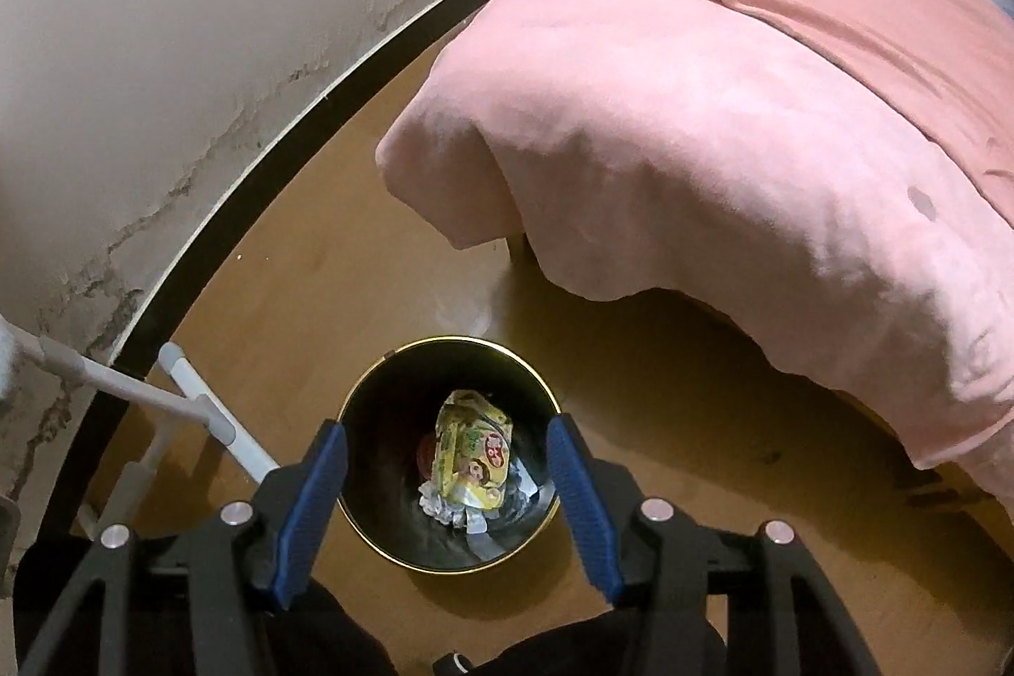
Q1. Actual length of the yellow snack wrapper @ (472, 431), please. Use centimetres.
A1. It comes to about 14.6 cm.

Q2. what is distance between the pink blanket @ (660, 139) and the yellow snack wrapper @ (472, 431)
Use centimetres.
A2. About 39.8 cm apart.

Q3. From where this photo was taken, how far away is the yellow snack wrapper @ (472, 431), in centimetres?
A3. Around 53.7 cm.

Q4. Which of the gold-rimmed trash bin @ (389, 412) and the pink blanket @ (660, 139) is the camera farther from?
A4. The gold-rimmed trash bin is farther.

